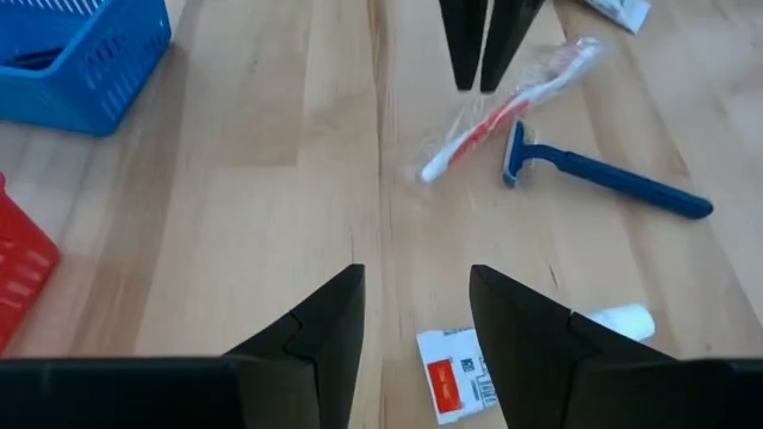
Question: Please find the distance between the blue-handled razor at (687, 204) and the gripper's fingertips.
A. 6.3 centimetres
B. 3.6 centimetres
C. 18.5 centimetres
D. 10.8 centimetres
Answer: C

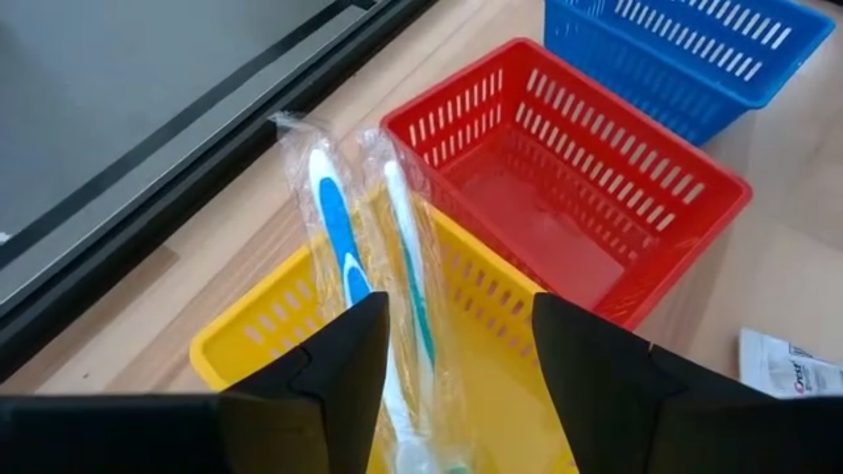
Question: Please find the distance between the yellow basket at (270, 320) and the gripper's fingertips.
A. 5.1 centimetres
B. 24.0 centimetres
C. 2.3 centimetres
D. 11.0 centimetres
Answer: D

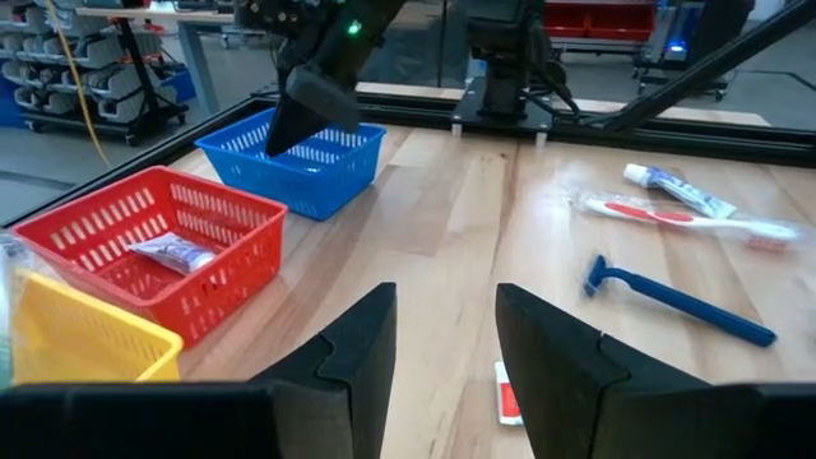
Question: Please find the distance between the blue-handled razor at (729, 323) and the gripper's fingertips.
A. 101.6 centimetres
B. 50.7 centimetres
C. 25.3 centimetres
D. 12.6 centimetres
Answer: C

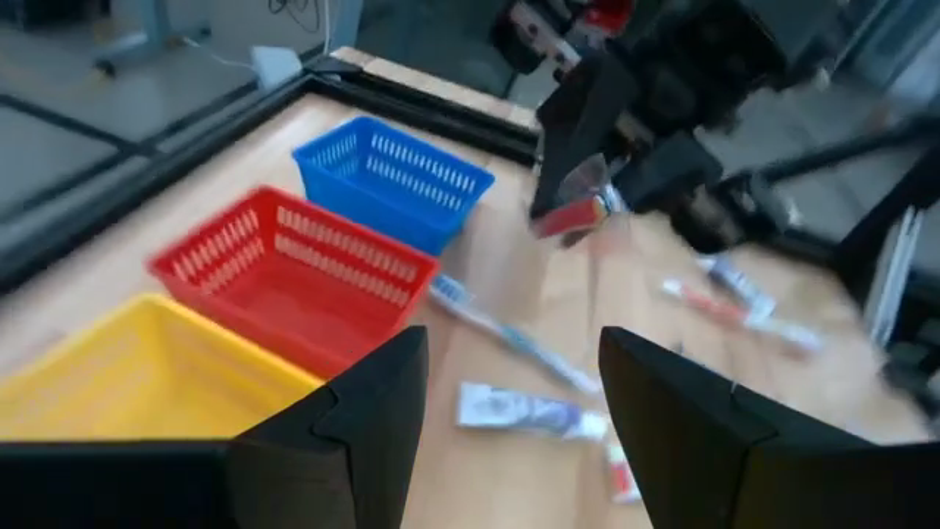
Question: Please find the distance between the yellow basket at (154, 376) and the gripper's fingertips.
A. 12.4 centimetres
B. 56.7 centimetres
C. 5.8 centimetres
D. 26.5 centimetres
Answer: D

